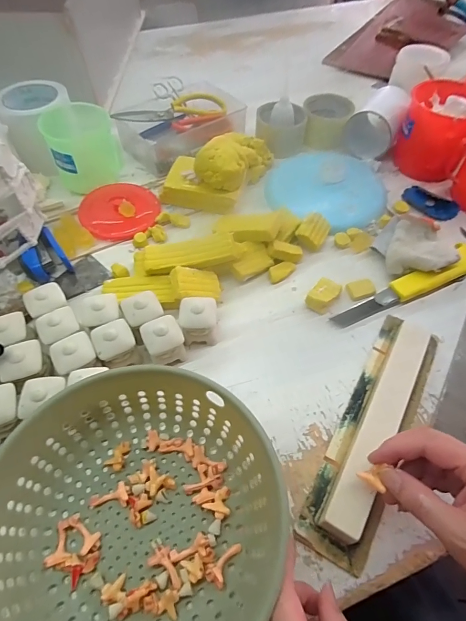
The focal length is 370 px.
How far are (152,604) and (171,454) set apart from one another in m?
0.115

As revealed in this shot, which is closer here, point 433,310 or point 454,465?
point 454,465

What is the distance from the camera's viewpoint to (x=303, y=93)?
817mm

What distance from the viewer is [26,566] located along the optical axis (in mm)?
301

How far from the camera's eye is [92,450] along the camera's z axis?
1.197 feet

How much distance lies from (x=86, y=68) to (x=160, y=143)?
0.643 feet

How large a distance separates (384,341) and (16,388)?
15.72 inches

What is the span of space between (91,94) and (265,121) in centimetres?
32.8

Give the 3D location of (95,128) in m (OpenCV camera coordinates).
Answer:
(-0.220, -0.292, 0.599)

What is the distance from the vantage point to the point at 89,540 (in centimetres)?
31.6

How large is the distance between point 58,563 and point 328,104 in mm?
790

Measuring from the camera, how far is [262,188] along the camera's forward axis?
24.23 inches

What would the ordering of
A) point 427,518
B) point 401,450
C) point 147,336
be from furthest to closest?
point 147,336 > point 401,450 > point 427,518

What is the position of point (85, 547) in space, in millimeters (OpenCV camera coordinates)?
(-123, 198, 311)

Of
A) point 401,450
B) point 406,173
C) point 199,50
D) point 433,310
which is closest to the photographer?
point 401,450

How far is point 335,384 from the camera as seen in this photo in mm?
417

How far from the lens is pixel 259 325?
18.00 inches

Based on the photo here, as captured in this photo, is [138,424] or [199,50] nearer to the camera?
[138,424]

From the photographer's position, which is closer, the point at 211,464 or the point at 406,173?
the point at 211,464

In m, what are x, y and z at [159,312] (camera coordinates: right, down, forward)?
(-0.082, 0.002, 0.416)

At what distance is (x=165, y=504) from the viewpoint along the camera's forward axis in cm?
33.9

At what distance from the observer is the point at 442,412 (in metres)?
0.391

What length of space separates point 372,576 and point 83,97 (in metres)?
0.823
